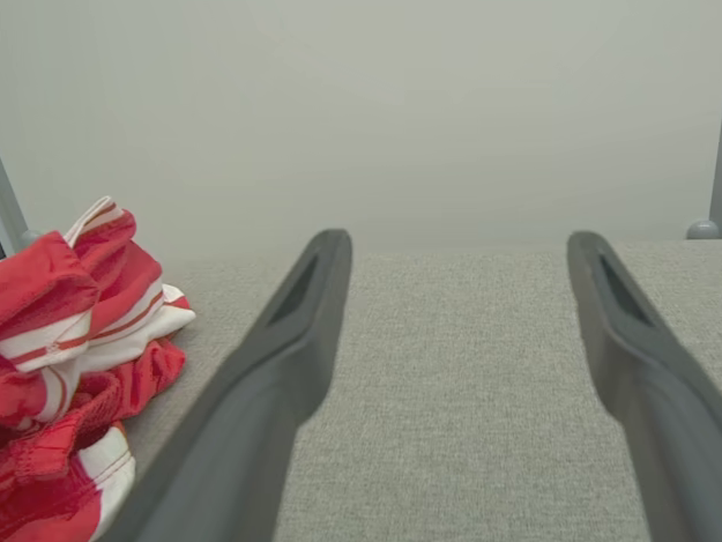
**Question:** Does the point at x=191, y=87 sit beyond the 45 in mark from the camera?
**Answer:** no

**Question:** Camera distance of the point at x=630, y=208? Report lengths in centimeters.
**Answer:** 65.8 cm

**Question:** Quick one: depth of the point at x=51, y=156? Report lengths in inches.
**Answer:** 33.1 in

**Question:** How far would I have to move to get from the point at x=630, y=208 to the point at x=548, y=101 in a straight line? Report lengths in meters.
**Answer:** 0.175 m

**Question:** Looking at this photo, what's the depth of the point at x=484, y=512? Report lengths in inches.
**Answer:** 9.2 in

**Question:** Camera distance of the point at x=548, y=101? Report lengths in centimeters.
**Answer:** 61.8 cm

